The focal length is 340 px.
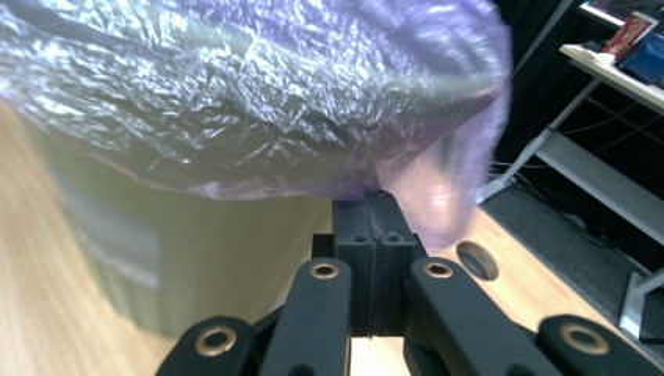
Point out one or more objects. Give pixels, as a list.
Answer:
- bin wall (212, 242)

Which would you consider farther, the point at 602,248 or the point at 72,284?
the point at 602,248

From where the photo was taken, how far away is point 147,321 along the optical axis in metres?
0.19

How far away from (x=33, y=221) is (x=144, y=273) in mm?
130

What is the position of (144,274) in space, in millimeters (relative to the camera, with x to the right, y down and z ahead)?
(-87, 41, 159)

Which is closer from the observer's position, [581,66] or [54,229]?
[54,229]

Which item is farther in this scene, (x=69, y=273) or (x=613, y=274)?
(x=613, y=274)

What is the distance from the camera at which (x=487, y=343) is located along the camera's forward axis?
0.05 meters

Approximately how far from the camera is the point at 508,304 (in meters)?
0.32

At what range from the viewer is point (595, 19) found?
1389 mm

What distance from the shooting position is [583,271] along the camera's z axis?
151.3 cm

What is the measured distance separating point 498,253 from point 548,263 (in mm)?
1354

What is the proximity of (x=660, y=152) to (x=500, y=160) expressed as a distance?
25.98 inches

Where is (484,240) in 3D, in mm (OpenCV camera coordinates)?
(172, 59, 381)

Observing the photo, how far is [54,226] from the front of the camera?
225 millimetres

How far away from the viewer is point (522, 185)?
1.87 m

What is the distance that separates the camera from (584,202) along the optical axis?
68.83 inches

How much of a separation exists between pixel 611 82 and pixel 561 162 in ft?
1.89
